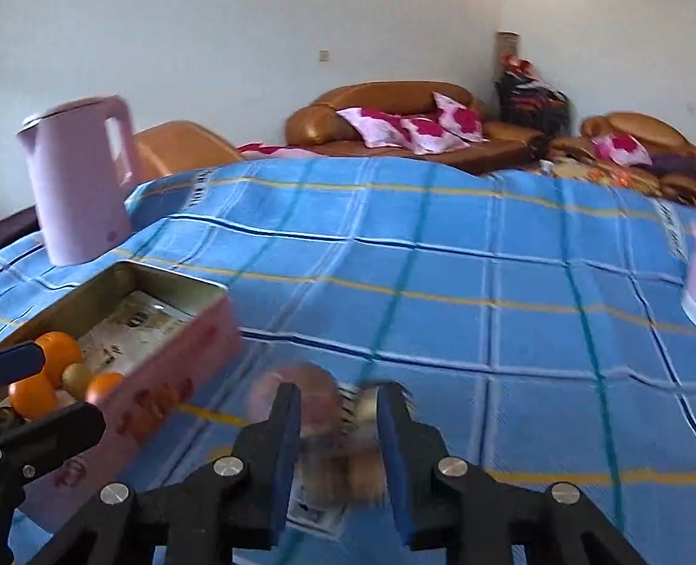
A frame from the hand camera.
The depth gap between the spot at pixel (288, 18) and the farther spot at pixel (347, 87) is 36 cm.
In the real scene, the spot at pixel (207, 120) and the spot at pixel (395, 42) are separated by 177 cm, point to point.
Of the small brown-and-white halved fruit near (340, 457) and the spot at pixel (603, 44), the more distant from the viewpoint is the spot at pixel (603, 44).
